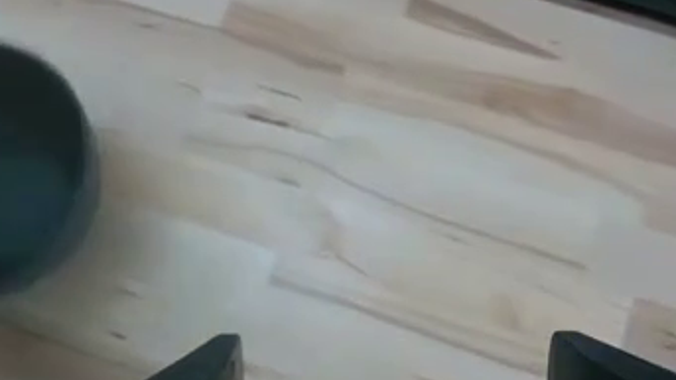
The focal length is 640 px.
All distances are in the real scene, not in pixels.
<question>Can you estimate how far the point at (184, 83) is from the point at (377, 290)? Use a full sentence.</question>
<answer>Taking depth into account, the point at (377, 290) and the point at (184, 83) are 7.4 inches apart.</answer>
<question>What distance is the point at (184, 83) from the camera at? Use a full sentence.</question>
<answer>Seen from the camera, the point at (184, 83) lies at a depth of 17.1 inches.</answer>
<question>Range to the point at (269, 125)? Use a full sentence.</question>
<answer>From the lens, the point at (269, 125) is about 16.7 inches away.</answer>
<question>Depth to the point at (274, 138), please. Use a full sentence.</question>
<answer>From the look of it, the point at (274, 138) is 16.5 inches from the camera.</answer>
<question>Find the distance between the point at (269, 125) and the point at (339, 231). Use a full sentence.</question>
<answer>The Euclidean distance from the point at (269, 125) to the point at (339, 231) measures 3.4 inches.</answer>
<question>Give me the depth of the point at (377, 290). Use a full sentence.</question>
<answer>From the viewpoint of this photo, the point at (377, 290) is 15.3 inches away.</answer>
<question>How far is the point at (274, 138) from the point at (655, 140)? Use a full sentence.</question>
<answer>The straight-line distance between the point at (274, 138) and the point at (655, 140) is 9.6 inches.</answer>
